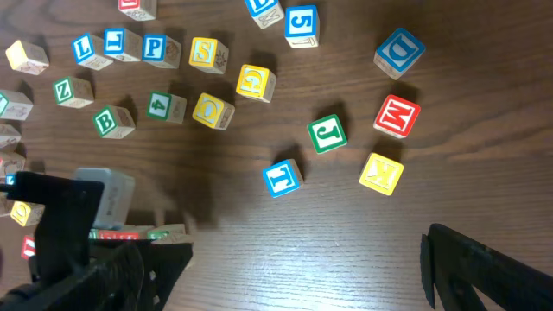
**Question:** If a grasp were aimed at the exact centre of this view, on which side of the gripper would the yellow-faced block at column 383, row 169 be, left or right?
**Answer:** Right

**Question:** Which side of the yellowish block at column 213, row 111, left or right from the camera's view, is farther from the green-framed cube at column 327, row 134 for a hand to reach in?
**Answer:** Left

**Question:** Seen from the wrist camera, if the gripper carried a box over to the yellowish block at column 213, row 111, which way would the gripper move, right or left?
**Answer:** Left

